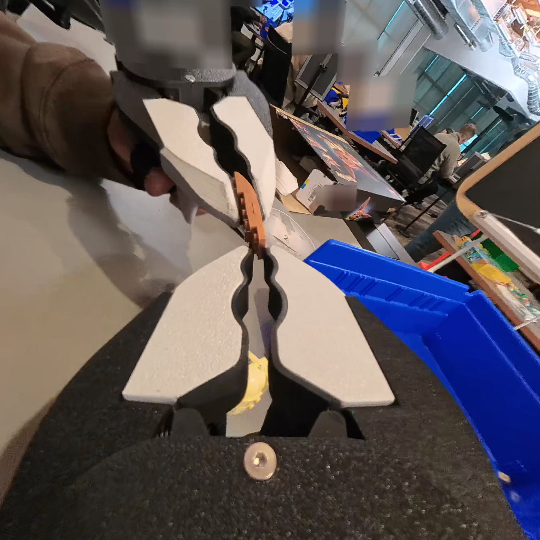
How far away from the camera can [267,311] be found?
293 millimetres

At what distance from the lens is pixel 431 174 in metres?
3.779

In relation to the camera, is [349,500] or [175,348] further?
[175,348]

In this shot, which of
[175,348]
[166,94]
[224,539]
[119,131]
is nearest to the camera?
[224,539]

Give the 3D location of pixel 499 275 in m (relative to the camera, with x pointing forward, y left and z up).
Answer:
(1.474, -1.171, -0.022)

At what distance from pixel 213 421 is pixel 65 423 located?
1.33 inches

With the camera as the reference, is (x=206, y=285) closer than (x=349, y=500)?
No

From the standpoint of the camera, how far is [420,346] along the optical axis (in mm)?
410

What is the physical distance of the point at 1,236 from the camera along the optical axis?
0.643 feet

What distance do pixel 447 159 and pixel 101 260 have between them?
4292mm

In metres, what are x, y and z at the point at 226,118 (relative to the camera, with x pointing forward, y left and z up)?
(0.165, 0.027, 0.091)

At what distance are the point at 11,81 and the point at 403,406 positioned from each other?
331mm

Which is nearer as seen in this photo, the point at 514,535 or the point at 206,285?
the point at 514,535

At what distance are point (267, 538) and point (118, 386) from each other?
0.044m

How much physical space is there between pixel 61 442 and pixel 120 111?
0.527 feet

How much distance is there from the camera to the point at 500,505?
2.00 inches

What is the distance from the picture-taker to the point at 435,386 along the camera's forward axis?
70mm

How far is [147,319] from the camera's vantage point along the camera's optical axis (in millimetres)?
83

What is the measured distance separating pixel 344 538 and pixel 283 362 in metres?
0.035

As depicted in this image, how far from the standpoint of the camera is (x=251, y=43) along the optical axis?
12.470 ft

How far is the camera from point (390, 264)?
287 millimetres

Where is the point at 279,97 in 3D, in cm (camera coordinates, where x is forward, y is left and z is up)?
(215.6, -6.5, 135.1)

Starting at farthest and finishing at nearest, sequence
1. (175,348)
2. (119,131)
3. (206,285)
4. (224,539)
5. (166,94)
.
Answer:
(119,131), (166,94), (206,285), (175,348), (224,539)
